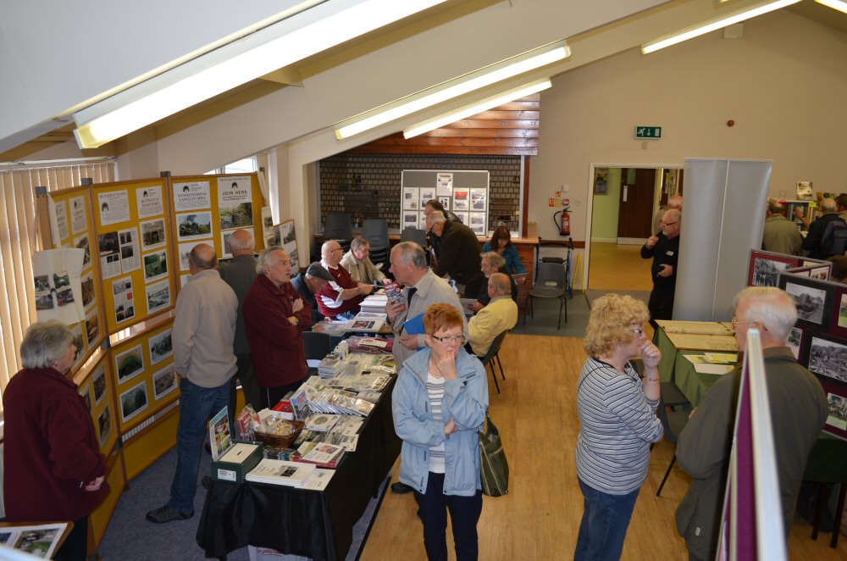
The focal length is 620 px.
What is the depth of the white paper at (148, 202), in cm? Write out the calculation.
Endpoints: (150, 186), (150, 217)
Actual span ≈ 26.0 cm
Span in pixels = 217 - 186 = 31 px
Distance from the camera = focal length × actual span / span in pixels = 620 × 26.0 / 31 = 520.0 cm
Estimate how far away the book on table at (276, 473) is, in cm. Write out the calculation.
Endpoints: (245, 479), (316, 467)
Actual span ≈ 39.3 cm
Span in pixels = √((316 - 245)² + (479 - 467)²) = 72 px
Distance from the camera = focal length × actual span / span in pixels = 620 × 39.3 / 72 = 338.4 cm
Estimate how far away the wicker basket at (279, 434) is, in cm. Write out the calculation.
Endpoints: (254, 431), (299, 434)
Actual span ≈ 27.1 cm
Span in pixels = √((299 - 254)² + (434 - 431)²) = 45 px
Distance from the camera = focal length × actual span / span in pixels = 620 × 27.1 / 45 = 373.4 cm
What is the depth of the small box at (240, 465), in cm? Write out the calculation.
Endpoints: (211, 462), (259, 462)
Actual span ≈ 26.3 cm
Span in pixels = 259 - 211 = 48 px
Distance from the camera = focal length × actual span / span in pixels = 620 × 26.3 / 48 = 339.7 cm
